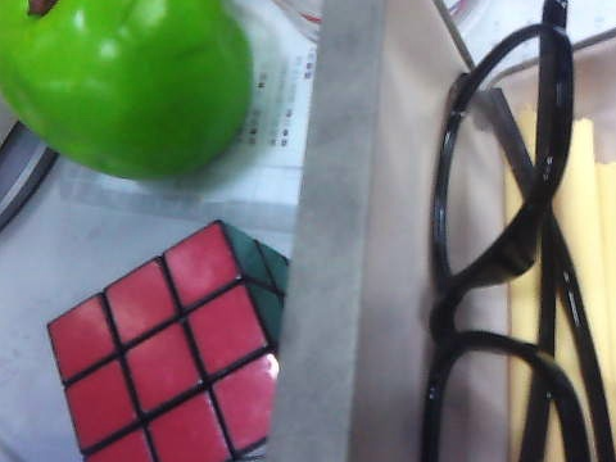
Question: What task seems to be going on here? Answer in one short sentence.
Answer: It looks like everyday objects are being sorted or moved into or out of a box, though the exact goal isn't clear.

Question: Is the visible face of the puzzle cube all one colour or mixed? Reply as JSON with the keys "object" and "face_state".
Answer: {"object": "puzzle cube", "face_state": "all one colour"}

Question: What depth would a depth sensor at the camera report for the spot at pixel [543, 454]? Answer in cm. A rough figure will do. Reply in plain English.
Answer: As far as I can tell, the spot at pixel [543, 454] is 12 centimeters from the camera.

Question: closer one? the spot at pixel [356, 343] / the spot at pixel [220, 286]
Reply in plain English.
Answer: Out of the spot at pixel [356, 343] and the spot at pixel [220, 286], closest to the camera is the spot at pixel [356, 343].

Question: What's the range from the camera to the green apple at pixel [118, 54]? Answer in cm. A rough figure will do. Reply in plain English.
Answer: The depth of the green apple at pixel [118, 54] is 17 centimeters.

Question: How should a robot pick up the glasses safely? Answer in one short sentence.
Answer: Grip them gently by the frame, without squeezing hard or touching the lens area.

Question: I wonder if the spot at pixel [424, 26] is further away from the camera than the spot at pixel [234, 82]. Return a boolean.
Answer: False

